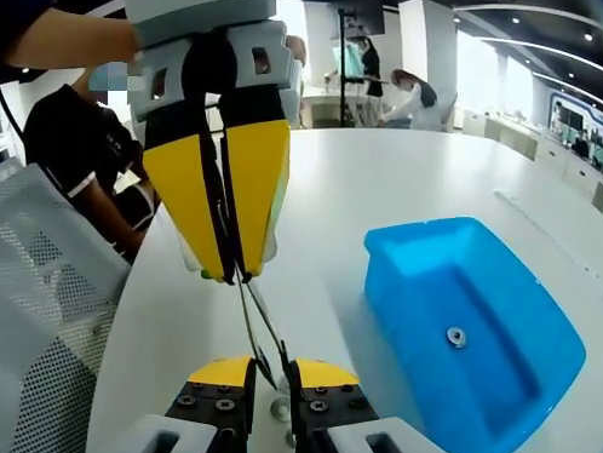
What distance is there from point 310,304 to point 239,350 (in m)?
0.065

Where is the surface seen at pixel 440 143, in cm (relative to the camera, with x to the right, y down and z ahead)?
(40.1, -24.0, 63.3)

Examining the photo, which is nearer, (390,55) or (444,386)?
(444,386)

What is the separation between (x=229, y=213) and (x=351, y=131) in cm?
68.8

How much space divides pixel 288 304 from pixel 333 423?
0.132 m

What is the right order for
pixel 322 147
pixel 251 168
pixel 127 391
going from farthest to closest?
pixel 322 147, pixel 127 391, pixel 251 168

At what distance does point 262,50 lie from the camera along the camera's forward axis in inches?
3.78

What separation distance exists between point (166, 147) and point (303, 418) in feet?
0.317

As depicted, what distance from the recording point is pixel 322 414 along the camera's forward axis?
0.063m

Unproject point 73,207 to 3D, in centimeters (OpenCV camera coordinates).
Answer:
(-21.8, -2.3, 17.4)

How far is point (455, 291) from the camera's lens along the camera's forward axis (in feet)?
0.626

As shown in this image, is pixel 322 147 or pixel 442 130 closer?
pixel 322 147

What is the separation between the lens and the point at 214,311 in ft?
0.598

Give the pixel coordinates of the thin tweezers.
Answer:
[271, 333]

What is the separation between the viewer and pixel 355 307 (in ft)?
0.614

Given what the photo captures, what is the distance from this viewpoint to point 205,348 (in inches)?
6.07

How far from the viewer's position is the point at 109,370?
0.125 m

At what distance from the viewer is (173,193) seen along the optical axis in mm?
69
